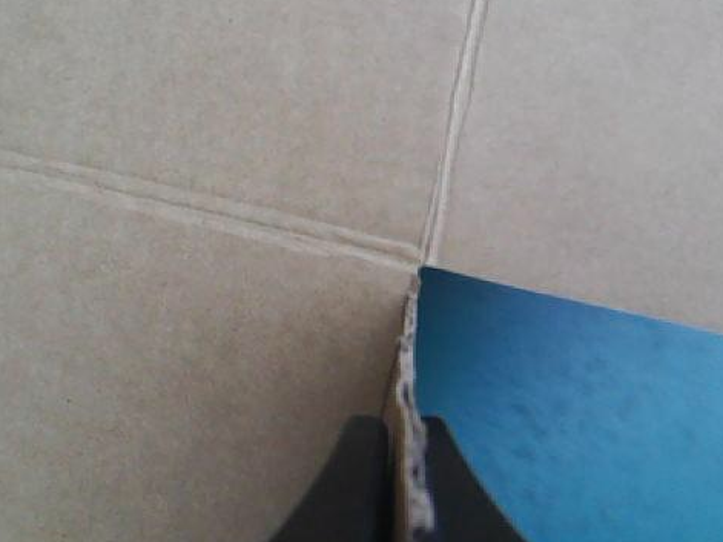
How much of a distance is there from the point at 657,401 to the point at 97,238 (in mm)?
164

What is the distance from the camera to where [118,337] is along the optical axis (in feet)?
0.718

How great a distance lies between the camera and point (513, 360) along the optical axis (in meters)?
0.214

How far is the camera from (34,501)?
0.224 metres

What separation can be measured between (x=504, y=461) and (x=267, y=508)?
0.070m

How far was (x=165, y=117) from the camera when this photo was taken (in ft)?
0.696

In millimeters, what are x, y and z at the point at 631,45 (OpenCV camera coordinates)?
(73, -61, 204)

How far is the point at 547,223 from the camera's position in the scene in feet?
0.688

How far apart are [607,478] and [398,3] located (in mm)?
145

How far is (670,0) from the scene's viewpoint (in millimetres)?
202

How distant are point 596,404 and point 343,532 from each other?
0.481 ft

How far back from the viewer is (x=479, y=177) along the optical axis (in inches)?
8.24

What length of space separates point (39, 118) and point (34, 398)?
3.11 inches

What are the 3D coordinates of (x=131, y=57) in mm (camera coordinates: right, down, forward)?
(-63, -58, 211)

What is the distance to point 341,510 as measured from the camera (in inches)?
3.52

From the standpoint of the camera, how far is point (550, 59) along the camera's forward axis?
0.673 ft

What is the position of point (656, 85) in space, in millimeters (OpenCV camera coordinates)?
(80, -50, 204)

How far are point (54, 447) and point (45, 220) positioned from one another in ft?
0.214
